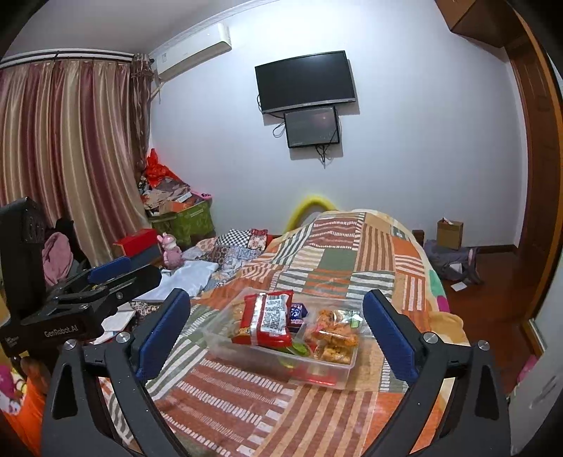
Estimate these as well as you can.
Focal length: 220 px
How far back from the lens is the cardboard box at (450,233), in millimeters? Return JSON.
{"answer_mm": 1147}
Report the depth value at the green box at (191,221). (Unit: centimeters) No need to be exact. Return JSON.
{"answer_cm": 176}
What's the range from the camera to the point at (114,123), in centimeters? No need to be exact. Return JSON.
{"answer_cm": 139}
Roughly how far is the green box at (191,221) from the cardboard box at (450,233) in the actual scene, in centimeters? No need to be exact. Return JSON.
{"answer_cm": 202}
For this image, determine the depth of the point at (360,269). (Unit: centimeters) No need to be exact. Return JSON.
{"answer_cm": 58}
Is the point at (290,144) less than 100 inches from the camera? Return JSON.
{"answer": true}
